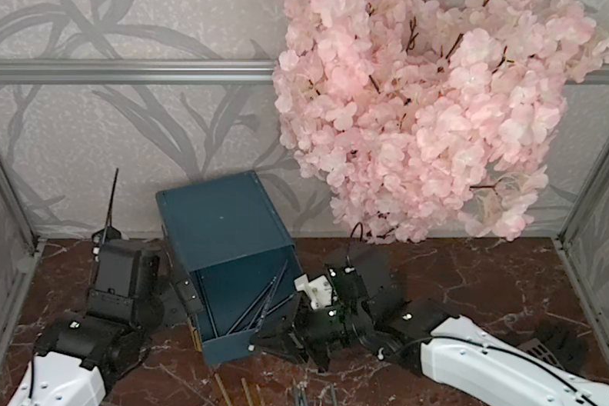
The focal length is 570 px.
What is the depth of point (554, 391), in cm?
50.8
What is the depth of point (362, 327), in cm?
64.6
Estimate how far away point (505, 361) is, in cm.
54.9
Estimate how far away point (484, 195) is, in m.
0.73
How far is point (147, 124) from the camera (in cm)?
106.3
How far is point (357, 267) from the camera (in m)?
0.65
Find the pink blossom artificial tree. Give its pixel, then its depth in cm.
(416, 119), 63.5 cm
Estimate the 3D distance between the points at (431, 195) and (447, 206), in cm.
3.5
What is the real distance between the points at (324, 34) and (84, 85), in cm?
51.4
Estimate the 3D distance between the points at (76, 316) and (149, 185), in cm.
64.5
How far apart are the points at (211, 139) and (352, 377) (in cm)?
52.5
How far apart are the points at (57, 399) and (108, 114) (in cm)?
69.8
